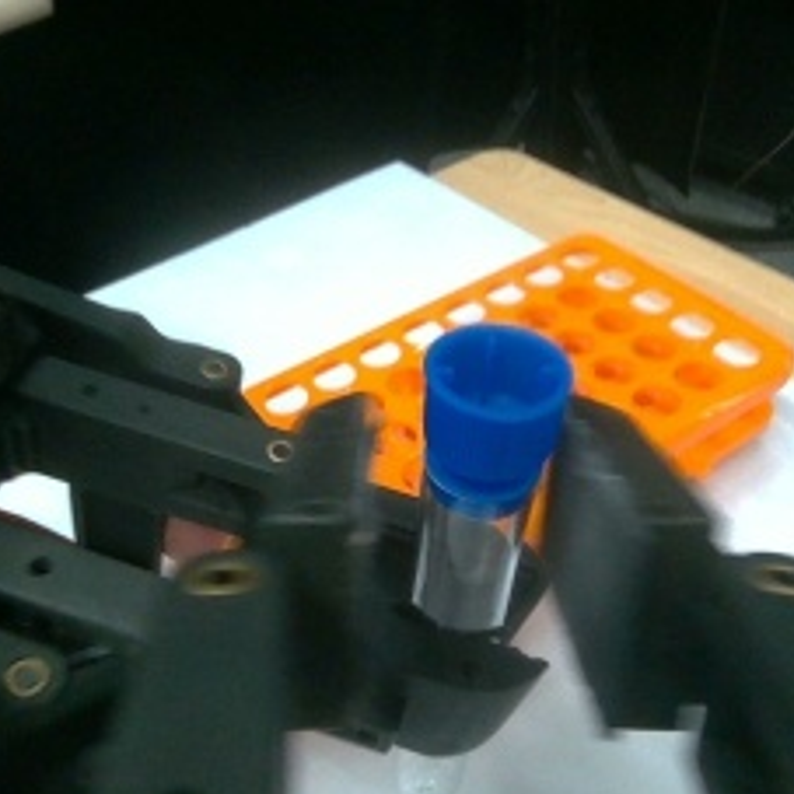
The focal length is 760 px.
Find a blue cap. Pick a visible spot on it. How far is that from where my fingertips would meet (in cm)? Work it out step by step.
Where the fingertips would meet: at (443, 462), depth ≈ 11.2 cm
Blue cap: at (501, 376), depth ≈ 8.9 cm
Forward = object depth - fingertip depth = 8.9 - 11.2 = -2.3 cm
Right of the fingertips ≈ 0.5 cm
Down from the fingertips ≈ -1.2 cm
Distance = √(forward² + right² + down²) = √((-2.3)² + 0.5² + (-1.2)²) = 2.6 cm
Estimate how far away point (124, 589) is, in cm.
8.5
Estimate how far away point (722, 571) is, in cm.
8.2
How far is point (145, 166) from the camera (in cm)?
103.5
